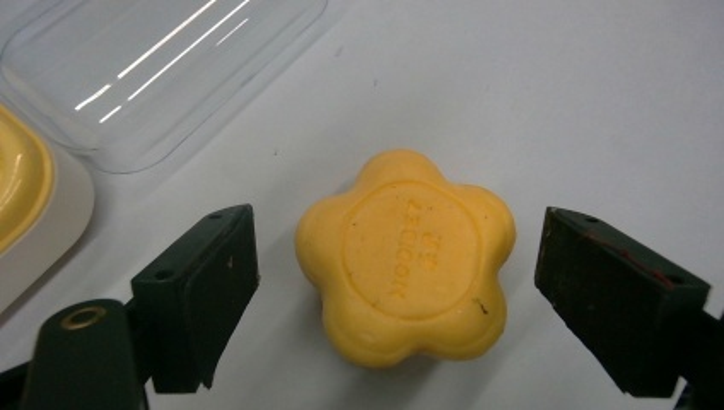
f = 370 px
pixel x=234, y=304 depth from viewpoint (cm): 8.2
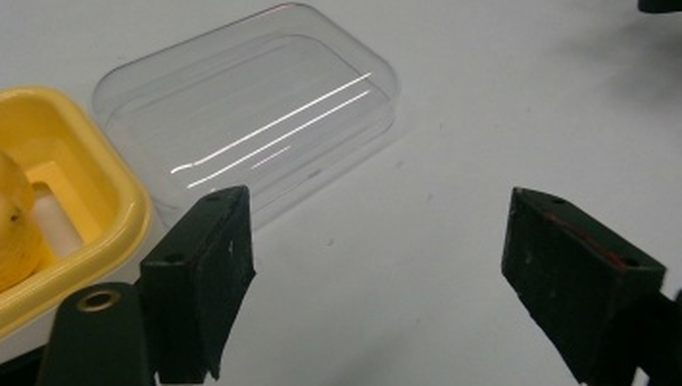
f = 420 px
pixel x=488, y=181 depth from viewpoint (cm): 19.9
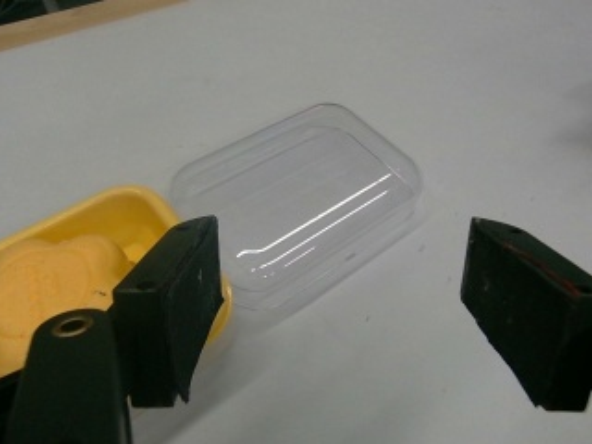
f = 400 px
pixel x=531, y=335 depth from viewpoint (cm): 7.4
